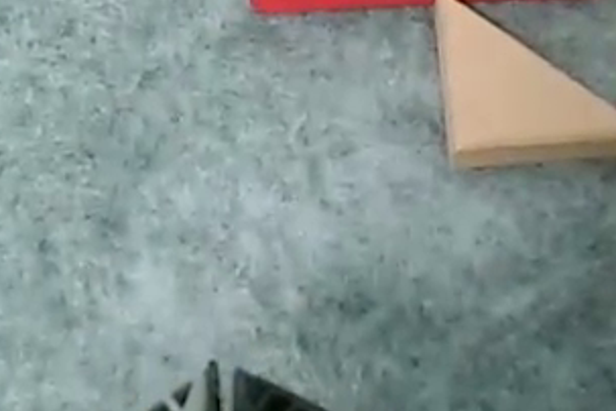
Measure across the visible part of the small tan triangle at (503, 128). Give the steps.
True size ≈ 2.3 cm
Endpoints: (478, 165), (548, 63)
Apparent size = √((548 - 478)² + (165 - 63)²) = 124 px
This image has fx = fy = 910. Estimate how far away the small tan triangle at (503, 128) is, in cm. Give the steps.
Depth = focal length × true size / apparent size = 910 × 2.3 / 124 = 16.9 cm
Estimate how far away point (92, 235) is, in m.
0.177
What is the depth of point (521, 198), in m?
0.168
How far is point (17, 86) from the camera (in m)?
0.186
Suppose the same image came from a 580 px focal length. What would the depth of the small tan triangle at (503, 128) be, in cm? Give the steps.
Depth = focal length × true size / apparent size = 580 × 2.3 / 124 = 10.8 cm
